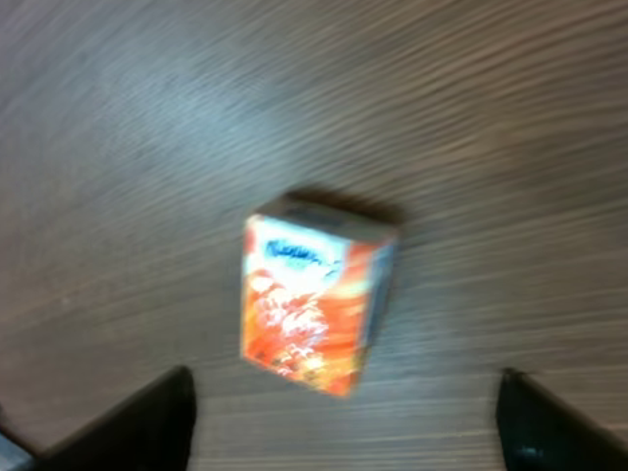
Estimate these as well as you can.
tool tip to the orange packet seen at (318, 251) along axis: 69 millimeters
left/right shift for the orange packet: 10 millimeters to the left
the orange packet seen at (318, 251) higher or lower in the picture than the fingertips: higher
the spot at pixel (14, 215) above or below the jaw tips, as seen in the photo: above
